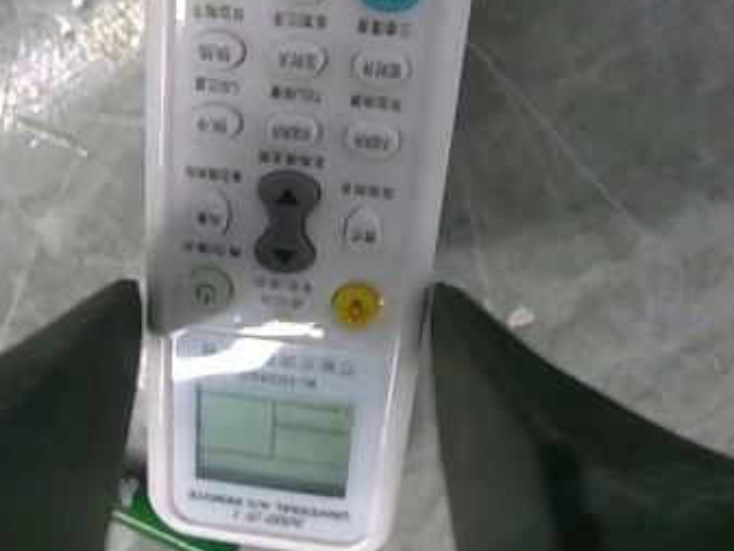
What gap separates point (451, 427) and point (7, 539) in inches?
2.39

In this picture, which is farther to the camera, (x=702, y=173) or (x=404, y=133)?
(x=702, y=173)

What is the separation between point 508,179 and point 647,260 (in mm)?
31

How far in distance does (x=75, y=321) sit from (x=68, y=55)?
5.8 centimetres

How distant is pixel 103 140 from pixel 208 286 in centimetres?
3.8

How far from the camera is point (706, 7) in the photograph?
14.3cm

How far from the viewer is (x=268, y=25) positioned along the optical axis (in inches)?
4.94

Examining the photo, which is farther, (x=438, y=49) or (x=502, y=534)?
(x=438, y=49)

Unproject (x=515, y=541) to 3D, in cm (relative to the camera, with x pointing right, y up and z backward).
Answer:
(1.4, -2.6, -8.7)

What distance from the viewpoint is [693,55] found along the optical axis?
0.146 m

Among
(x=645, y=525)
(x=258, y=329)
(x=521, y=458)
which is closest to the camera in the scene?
(x=645, y=525)

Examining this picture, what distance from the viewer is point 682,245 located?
0.536ft

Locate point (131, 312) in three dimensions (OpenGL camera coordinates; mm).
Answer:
(-39, -6, -142)

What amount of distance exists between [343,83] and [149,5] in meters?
0.032

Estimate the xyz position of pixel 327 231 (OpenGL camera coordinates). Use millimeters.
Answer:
(-7, 7, -141)

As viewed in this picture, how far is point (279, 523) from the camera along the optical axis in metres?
0.171

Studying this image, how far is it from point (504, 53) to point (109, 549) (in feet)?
0.487

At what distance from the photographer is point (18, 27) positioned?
0.491 ft

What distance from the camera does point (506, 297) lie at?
170 mm

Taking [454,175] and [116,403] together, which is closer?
[116,403]

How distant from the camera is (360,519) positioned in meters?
0.169

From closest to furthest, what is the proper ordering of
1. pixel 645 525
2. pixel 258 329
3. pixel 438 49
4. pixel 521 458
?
pixel 645 525 → pixel 521 458 → pixel 438 49 → pixel 258 329

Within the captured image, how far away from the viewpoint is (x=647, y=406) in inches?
7.10
